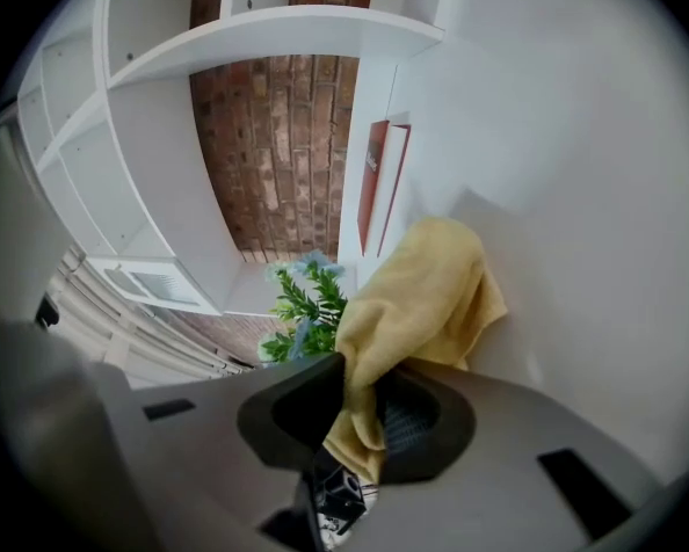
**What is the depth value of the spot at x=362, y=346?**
10.1 cm.

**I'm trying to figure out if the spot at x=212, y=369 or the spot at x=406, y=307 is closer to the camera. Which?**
The spot at x=406, y=307.

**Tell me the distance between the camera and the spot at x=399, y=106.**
23.0 cm.

